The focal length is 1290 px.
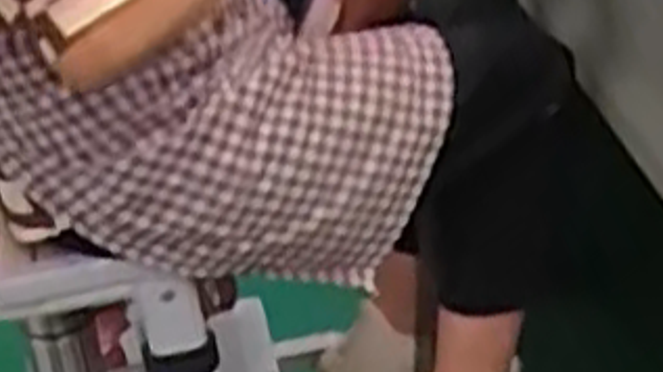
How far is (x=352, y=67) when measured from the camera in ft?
3.472

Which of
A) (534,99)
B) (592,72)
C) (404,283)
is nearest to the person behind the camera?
(534,99)

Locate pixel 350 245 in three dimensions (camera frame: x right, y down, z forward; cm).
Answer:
(1.6, 4.9, 107.2)

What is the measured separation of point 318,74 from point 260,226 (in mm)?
133

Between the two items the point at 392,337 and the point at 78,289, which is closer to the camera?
the point at 78,289

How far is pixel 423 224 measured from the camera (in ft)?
4.038

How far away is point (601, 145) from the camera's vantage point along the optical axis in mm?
1246

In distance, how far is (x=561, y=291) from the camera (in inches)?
51.04

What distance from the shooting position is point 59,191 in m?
0.988

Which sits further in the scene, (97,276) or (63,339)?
(63,339)

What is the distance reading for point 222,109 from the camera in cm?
96.9

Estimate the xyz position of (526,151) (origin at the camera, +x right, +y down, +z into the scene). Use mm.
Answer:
(181, -32, 1204)

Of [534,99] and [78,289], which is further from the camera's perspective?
[534,99]

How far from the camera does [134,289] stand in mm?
1055

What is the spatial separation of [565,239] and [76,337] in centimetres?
47.8

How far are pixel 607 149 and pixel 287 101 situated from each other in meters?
0.388

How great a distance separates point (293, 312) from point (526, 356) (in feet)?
0.902

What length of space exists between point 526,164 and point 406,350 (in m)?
0.280

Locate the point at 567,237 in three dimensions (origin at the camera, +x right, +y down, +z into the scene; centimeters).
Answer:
(23.2, 5.0, 126.9)

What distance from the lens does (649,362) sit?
51.88 inches

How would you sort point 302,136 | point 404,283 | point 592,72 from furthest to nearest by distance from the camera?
point 592,72, point 404,283, point 302,136

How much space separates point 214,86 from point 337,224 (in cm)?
15.7

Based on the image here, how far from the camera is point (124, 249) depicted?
3.358 feet
